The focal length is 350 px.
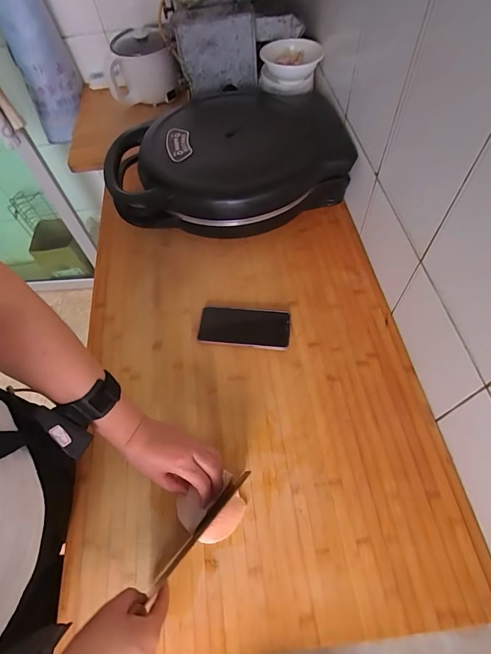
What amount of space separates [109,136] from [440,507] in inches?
46.39

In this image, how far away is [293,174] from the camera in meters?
0.662

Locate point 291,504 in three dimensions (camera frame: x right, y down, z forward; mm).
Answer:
(65, 252, 494)

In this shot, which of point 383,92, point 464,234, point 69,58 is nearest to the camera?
point 464,234

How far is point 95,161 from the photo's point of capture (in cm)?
88.1

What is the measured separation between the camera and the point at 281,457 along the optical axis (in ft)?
1.719

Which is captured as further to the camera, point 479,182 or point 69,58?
point 69,58

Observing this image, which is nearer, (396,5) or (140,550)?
(140,550)

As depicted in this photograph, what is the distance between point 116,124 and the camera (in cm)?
100.2

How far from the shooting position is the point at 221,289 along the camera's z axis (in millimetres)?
686

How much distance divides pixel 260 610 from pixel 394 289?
583mm

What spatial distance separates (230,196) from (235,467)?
1.526 feet

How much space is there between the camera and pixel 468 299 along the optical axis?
2.252ft

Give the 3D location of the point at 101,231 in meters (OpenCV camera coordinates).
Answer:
(-0.320, -0.213, 0.776)

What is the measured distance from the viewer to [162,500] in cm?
51.4

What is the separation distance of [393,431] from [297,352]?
19.3cm

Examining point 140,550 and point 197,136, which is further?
point 197,136

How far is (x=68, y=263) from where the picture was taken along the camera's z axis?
1.466 m

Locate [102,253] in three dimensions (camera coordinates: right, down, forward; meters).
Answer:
(-0.313, -0.162, 0.763)

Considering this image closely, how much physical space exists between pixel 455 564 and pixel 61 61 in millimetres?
1350

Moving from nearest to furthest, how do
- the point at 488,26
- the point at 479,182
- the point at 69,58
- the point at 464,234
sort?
1. the point at 488,26
2. the point at 479,182
3. the point at 464,234
4. the point at 69,58

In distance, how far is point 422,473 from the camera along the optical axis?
50.3cm

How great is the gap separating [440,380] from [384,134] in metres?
0.535
